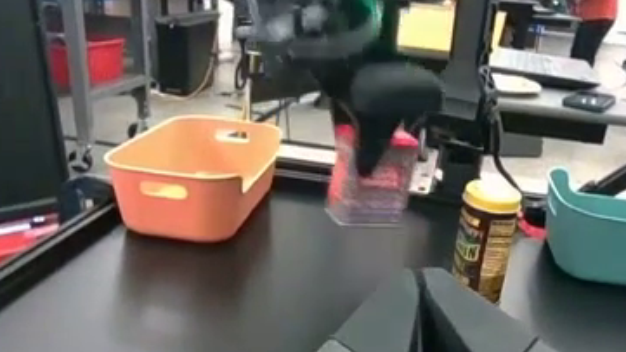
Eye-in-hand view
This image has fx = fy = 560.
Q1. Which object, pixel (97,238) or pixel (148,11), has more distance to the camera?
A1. Pixel (148,11).

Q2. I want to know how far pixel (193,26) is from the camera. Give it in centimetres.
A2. 377.2 cm.

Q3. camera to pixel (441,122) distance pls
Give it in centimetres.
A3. 66.3 cm.

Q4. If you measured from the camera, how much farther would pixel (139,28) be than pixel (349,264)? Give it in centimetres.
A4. 284.9 cm.

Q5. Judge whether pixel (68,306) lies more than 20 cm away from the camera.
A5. Yes.

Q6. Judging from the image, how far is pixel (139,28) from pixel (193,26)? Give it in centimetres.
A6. 44.7 cm.

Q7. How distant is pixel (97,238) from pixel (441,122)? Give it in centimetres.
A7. 39.8 cm.

